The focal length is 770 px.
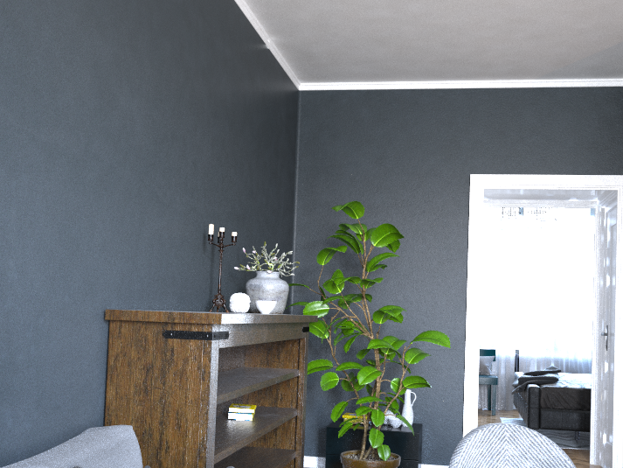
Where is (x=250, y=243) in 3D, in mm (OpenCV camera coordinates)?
(-386, 62, 4910)

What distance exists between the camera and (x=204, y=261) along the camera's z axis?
4041mm

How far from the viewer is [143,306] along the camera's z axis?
3285 millimetres

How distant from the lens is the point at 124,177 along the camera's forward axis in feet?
10.1

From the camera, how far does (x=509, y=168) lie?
19.2ft

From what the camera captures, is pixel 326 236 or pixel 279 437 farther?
pixel 326 236

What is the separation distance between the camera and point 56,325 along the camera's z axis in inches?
102

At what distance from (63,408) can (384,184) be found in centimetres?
381

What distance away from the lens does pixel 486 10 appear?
463 cm

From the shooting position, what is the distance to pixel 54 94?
257 cm

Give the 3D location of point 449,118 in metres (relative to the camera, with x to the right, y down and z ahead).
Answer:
(1.06, -0.88, 5.99)

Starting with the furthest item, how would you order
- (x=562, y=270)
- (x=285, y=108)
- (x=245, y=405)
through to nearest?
(x=562, y=270), (x=285, y=108), (x=245, y=405)

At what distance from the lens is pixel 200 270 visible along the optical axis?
13.1 ft

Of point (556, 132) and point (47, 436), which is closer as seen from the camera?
point (47, 436)

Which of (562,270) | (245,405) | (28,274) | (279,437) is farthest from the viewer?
(562,270)

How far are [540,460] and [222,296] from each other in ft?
5.84

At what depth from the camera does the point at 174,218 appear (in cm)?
362

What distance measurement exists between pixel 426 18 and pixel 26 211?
10.2 ft

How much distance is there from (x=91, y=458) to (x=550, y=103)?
4681 mm

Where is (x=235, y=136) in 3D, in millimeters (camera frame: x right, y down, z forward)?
(-442, -563, 4561)

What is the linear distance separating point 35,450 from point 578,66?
4.56 metres

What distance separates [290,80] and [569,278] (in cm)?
567
